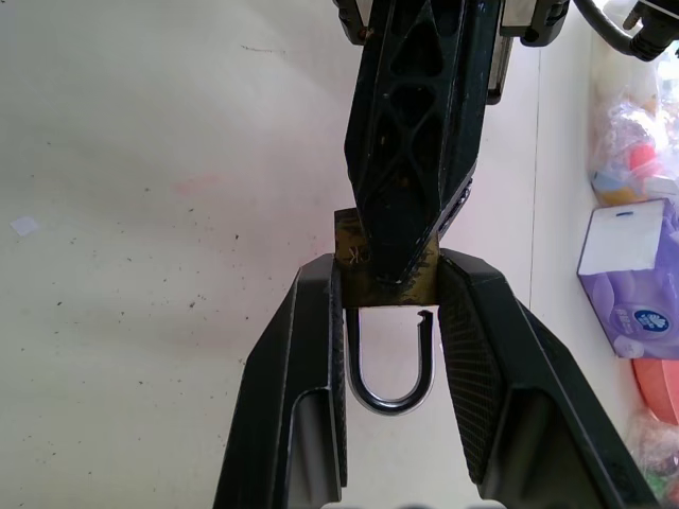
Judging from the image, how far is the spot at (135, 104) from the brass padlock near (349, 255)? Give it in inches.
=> Approx. 3.5 inches.
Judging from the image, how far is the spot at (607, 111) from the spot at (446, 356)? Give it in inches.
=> Approx. 16.1 inches.
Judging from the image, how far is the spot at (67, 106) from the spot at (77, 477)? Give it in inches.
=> Approx. 4.0 inches.
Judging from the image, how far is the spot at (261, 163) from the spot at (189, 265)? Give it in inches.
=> Approx. 1.9 inches.
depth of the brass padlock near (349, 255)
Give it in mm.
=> Approx. 94 millimeters.
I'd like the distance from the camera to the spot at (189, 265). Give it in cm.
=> Approx. 13.7 centimeters.
